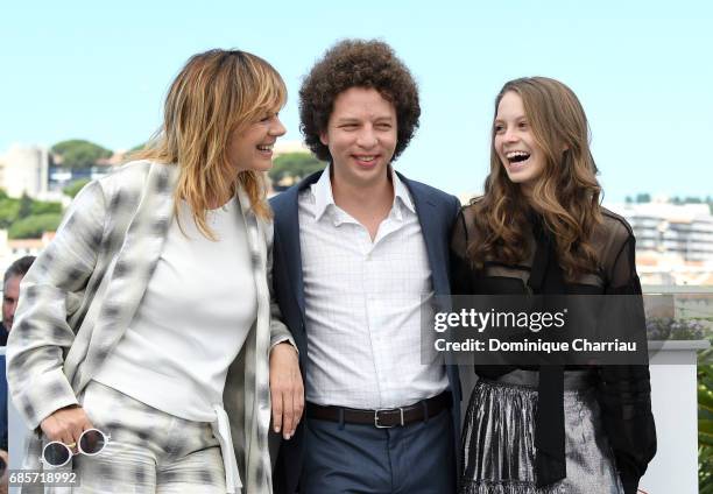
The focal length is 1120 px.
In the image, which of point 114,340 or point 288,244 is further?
point 288,244

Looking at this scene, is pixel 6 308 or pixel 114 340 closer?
pixel 114 340

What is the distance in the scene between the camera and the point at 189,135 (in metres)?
2.85

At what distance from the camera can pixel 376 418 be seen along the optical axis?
3135 millimetres

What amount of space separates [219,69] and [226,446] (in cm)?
96

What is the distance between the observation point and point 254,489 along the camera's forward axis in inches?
117

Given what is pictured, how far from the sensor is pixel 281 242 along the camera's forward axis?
3270mm

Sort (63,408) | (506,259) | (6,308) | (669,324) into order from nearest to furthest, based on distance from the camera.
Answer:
1. (63,408)
2. (506,259)
3. (669,324)
4. (6,308)

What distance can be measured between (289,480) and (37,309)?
0.90 m

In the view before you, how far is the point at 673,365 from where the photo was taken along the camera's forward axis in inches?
139

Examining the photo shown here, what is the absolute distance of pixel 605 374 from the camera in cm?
307

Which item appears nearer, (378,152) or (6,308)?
(378,152)

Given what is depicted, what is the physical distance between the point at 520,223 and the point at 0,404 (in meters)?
1.96

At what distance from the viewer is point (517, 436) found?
3.11 metres

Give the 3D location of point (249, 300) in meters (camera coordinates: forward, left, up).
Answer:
(2.92, 0.28, -0.14)

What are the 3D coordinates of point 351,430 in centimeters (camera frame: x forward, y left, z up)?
(314, 1, -51)

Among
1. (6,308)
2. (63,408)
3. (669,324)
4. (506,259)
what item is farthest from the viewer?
(6,308)

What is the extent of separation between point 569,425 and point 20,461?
1.66 metres

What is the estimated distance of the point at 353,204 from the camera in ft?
11.0

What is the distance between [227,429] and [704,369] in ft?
10.0

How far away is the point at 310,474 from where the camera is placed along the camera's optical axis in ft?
10.5

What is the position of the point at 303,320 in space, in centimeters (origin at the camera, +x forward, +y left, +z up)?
(317, 15, -21)

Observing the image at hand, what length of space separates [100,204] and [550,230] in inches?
48.4
